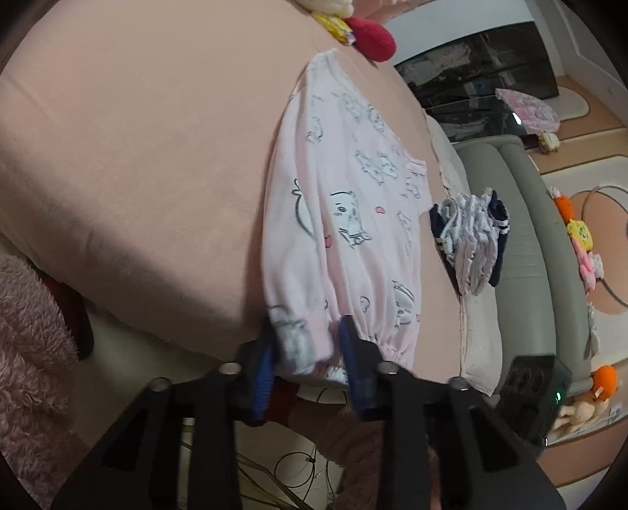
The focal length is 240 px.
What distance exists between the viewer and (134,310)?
95 millimetres

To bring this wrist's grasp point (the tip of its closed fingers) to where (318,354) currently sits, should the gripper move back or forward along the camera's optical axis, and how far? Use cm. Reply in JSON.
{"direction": "back", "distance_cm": 2.6}

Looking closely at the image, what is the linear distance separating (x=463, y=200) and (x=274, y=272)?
50.4 cm

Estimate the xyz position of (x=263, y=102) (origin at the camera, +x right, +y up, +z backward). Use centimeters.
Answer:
(-3.4, 11.7, -15.3)

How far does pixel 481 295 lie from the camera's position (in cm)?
58.0

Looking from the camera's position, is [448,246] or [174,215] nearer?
[174,215]

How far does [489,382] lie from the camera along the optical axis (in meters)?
0.474

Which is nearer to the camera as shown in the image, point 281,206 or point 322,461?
point 281,206

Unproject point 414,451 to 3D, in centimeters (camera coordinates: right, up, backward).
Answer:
(2.6, -4.7, -4.1)

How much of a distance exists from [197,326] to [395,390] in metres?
0.094

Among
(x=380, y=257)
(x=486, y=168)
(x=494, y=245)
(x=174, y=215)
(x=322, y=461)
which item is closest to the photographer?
(x=174, y=215)

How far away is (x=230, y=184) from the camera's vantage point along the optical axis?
4.67 inches

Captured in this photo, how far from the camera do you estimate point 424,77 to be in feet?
5.199

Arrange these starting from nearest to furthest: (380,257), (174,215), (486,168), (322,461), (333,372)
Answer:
(174,215), (333,372), (380,257), (322,461), (486,168)

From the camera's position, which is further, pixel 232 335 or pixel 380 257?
pixel 380 257

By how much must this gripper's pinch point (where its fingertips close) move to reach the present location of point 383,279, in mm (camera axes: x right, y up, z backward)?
(50, 21, -25)

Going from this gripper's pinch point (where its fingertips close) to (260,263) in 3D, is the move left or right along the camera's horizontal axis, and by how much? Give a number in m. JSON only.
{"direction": "left", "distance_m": 0.025}

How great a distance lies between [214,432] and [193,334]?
7.4 cm

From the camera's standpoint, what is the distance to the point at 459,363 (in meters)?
0.437

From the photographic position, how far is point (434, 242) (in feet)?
1.390

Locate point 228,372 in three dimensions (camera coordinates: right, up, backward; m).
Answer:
(-0.028, -0.040, -0.074)

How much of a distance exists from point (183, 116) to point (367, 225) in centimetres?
14.2

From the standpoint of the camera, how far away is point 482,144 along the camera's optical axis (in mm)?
1241

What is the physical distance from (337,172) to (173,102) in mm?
122

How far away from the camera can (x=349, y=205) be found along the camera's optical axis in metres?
0.162

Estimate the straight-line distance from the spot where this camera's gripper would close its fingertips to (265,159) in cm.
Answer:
10.1

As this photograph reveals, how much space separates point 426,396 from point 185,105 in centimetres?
17.4
